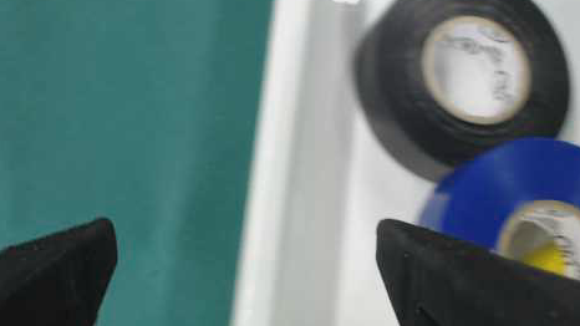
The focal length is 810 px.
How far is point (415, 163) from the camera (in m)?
0.27
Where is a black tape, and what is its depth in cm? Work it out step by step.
Location: (427, 138)
Opposite edges: (363, 103), (554, 33)
Size in the image = sqrt((554 - 363)^2 + (103 - 33)^2) = 203 px
True size ≈ 7.0 cm
Depth = focal length * true size / size in the image = 810 * 7.0 / 203 = 27.9 cm
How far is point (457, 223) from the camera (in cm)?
23.4
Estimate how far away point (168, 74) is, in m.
0.26
